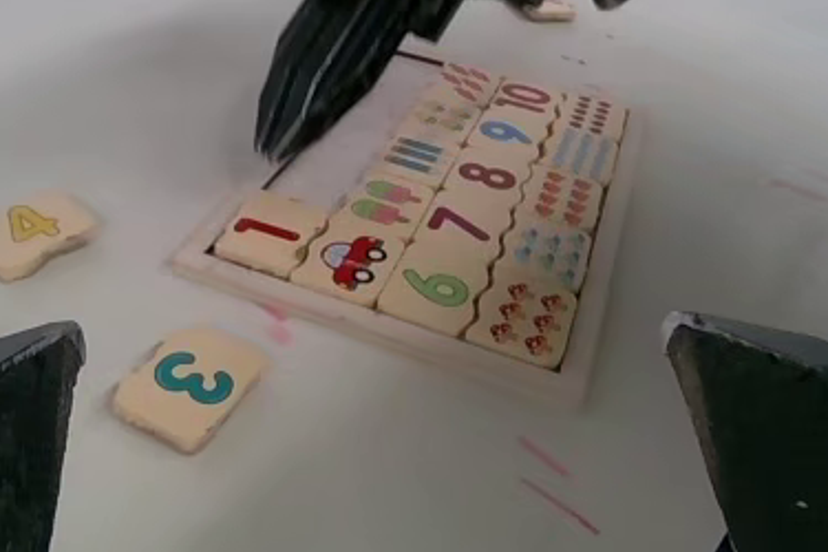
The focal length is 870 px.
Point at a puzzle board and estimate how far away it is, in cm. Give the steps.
Location: (444, 230)
Endpoints: (277, 171), (613, 258)
Size in pixels = sqrt((613 - 277)**2 + (258 - 171)**2) = 347 px
Physical size ~ 12.0 cm
Depth = focal length * physical size / size in pixels = 870 * 12.0 / 347 = 30.1 cm
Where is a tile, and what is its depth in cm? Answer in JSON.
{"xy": [199, 369], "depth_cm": 23.2}
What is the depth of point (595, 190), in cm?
32.2
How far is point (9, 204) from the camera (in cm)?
28.6
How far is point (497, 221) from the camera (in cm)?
29.9
